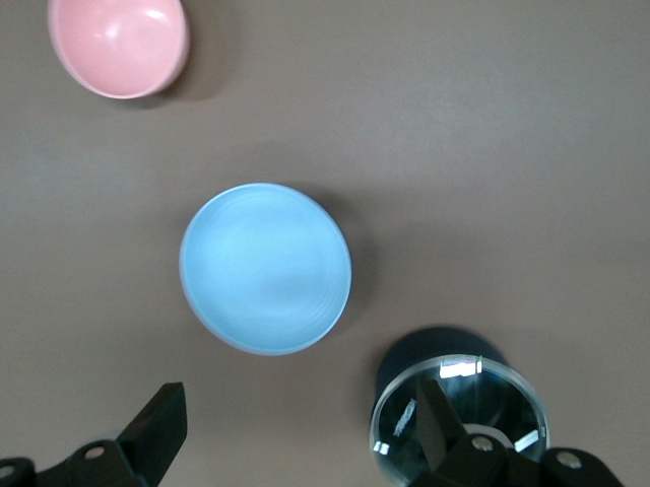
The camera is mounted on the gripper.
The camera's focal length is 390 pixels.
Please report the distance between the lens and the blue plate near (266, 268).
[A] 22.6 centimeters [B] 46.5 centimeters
B
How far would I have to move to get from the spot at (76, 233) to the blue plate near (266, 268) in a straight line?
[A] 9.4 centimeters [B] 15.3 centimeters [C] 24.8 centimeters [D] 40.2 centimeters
C
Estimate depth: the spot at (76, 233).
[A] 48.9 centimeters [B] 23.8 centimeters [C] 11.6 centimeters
A
